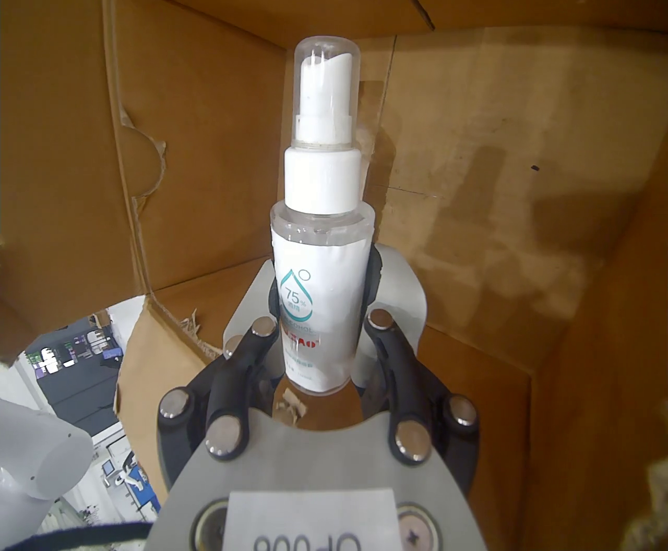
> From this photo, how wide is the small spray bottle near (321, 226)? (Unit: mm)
~39 millimetres.
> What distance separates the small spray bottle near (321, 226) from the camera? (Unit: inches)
~3.5 inches.
